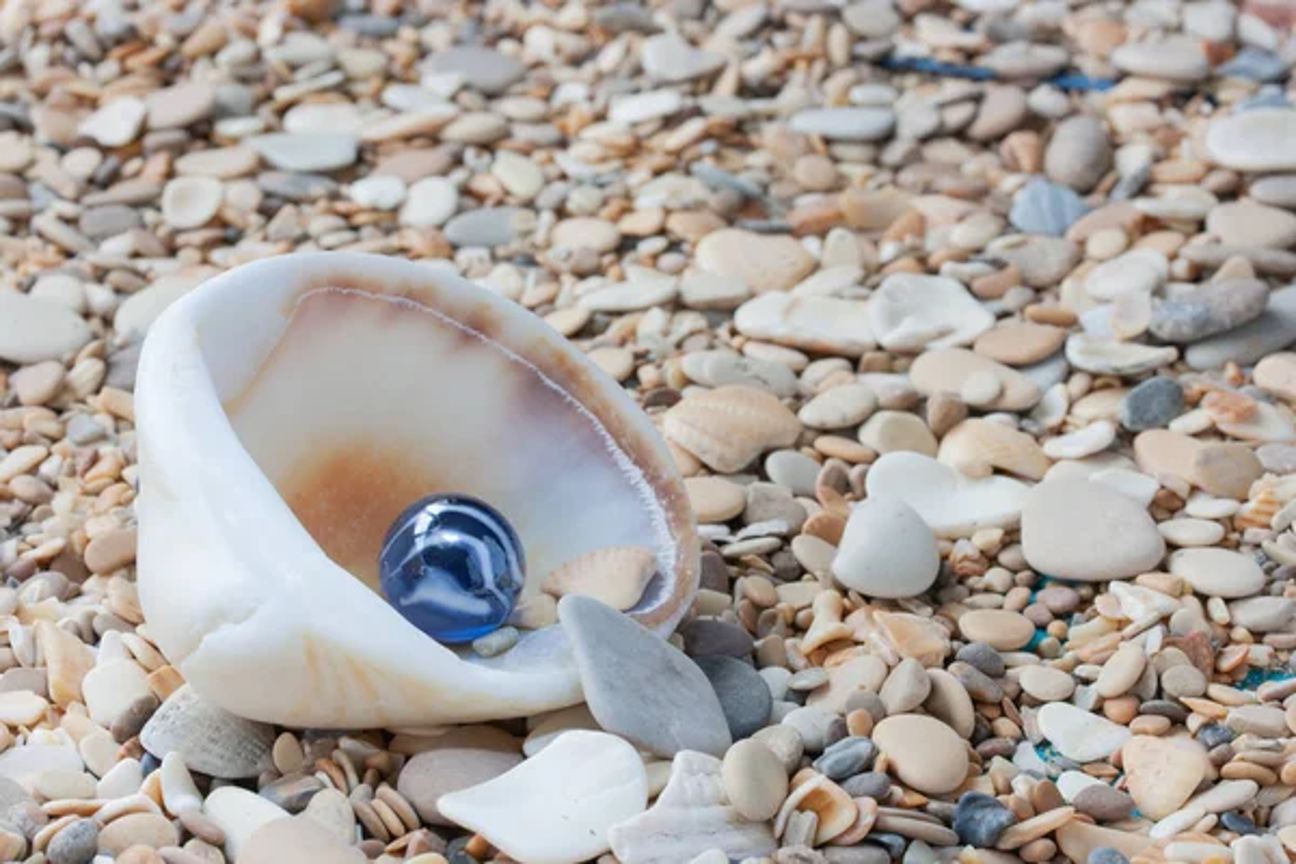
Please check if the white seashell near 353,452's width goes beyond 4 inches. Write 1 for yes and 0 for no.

0

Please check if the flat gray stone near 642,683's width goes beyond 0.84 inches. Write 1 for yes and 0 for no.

0

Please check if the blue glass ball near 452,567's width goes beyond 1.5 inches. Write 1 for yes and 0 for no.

0

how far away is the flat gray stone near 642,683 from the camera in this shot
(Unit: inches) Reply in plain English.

10.7 inches.

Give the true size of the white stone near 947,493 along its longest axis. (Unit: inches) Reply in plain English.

I'd put the white stone near 947,493 at 0.8 inches.

